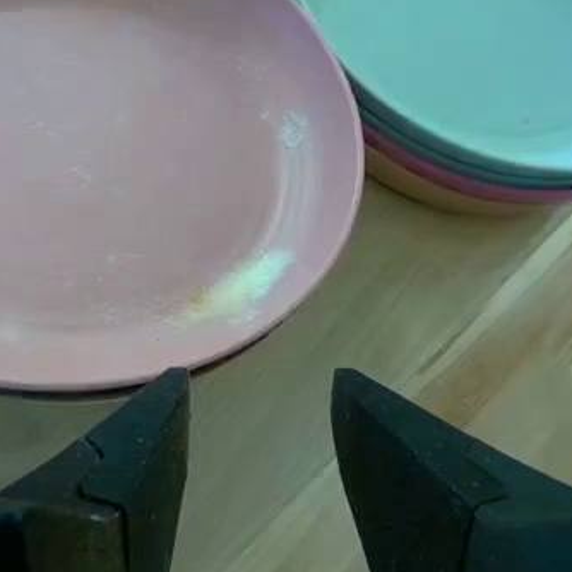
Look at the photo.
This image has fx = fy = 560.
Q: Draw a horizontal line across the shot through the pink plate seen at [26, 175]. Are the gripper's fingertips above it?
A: No.
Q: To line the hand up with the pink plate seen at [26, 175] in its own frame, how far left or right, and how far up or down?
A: Shift 2.9 in to the left and 1.2 in up.
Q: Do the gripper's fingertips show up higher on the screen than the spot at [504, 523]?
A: Yes.
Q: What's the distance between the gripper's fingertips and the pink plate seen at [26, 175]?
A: I'd put it at 4.6 in.
